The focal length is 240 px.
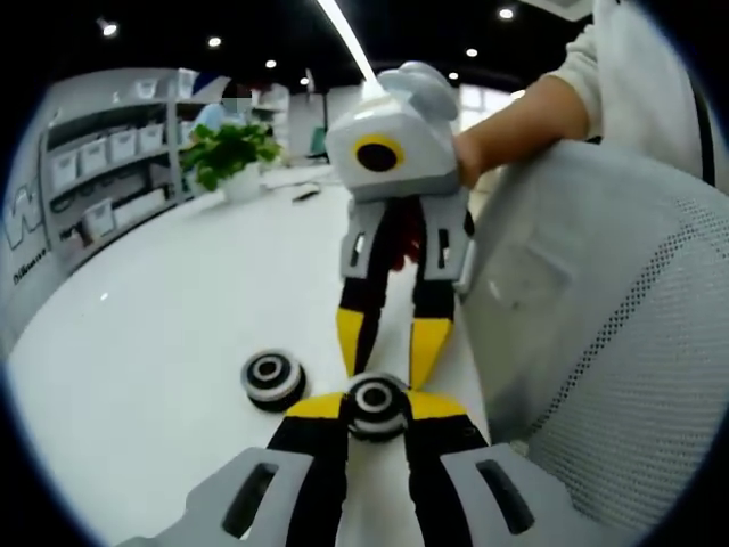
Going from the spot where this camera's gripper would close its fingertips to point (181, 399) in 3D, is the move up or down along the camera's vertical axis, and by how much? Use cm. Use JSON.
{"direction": "down", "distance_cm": 3.1}

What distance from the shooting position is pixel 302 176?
1.15m

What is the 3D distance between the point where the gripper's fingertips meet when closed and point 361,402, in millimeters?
12

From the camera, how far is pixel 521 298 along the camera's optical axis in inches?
7.70

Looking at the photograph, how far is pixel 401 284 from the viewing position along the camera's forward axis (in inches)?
10.15

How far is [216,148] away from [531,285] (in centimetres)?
83.2

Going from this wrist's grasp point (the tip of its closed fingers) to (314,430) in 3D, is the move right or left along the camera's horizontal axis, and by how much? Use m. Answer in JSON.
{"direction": "left", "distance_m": 0.023}

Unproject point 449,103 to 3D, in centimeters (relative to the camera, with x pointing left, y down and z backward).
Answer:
(-4.4, -10.0, -10.5)

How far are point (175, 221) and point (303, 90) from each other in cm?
495.5

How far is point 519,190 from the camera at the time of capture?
8.74 inches

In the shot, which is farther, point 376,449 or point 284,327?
point 284,327

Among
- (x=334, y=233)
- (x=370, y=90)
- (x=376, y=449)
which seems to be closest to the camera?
(x=376, y=449)

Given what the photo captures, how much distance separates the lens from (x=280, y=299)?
0.24 m

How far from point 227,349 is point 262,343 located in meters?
0.03

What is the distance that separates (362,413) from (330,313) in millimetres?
114

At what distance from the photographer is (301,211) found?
0.52 metres

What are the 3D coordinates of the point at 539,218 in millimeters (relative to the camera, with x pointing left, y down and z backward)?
(-164, -61, -191)

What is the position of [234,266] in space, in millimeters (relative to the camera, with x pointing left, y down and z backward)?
(195, -20, -304)

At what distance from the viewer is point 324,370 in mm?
162

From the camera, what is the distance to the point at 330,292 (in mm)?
246

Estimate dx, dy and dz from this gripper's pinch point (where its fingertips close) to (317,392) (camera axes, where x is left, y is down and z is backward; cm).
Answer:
(4.0, 1.6, -3.0)

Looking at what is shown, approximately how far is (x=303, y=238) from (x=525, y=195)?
0.32m

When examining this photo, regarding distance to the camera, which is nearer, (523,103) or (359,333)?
(359,333)

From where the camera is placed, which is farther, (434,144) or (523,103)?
(523,103)

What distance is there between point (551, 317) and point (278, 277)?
0.928 ft

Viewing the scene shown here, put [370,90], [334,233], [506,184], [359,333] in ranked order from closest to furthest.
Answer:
[359,333], [506,184], [334,233], [370,90]

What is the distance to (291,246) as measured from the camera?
34.9 cm
